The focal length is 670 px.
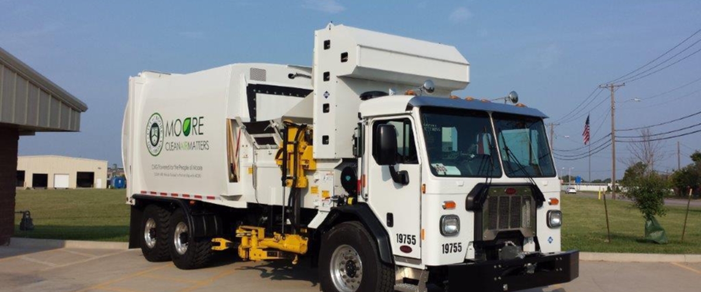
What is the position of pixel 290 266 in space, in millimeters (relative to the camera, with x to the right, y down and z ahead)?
(-1088, 2171, 11992)

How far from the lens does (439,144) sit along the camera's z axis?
299 inches

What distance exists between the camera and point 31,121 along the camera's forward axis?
44.7 feet

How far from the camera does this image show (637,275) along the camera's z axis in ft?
37.8

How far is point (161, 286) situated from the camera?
10320mm

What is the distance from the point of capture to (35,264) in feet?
41.8

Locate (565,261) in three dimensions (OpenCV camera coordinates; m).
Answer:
(2.57, 1.39, 7.97)

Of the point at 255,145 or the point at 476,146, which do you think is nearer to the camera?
the point at 476,146

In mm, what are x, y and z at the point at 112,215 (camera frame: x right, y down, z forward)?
(-10429, 3058, 29188)

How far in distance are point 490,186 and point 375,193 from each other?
1368 mm

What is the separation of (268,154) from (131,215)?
5.06 meters

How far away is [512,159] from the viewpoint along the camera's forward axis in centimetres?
809

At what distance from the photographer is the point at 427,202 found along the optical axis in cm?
729

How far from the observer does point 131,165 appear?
44.7 feet

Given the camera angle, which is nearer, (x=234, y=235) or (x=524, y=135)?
(x=524, y=135)

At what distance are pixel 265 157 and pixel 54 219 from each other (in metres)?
20.0

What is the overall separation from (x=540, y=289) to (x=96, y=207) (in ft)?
104

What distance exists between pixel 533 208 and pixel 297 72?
527 cm

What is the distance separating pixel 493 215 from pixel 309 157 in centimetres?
273

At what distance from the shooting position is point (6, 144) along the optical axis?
1519cm

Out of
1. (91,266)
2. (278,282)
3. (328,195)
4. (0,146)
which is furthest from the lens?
(0,146)

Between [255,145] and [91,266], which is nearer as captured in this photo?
[255,145]

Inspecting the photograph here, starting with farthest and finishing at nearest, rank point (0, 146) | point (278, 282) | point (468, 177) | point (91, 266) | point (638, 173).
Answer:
point (638, 173) → point (0, 146) → point (91, 266) → point (278, 282) → point (468, 177)
